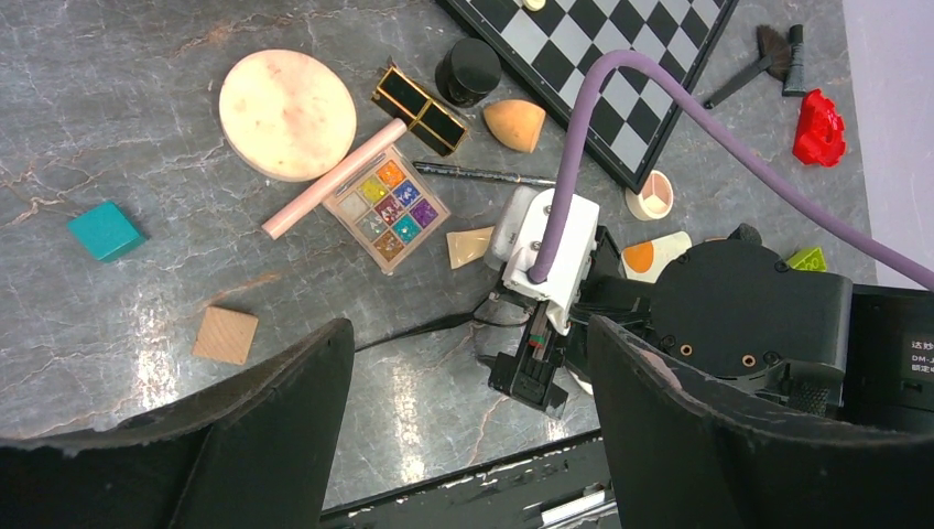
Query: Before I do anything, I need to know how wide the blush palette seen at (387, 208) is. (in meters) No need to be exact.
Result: approximately 0.07m
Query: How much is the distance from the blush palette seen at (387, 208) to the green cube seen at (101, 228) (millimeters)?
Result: approximately 172mm
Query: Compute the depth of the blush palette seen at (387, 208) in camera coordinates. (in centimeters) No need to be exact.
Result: approximately 36cm
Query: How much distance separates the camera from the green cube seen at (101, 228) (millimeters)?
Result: approximately 264mm
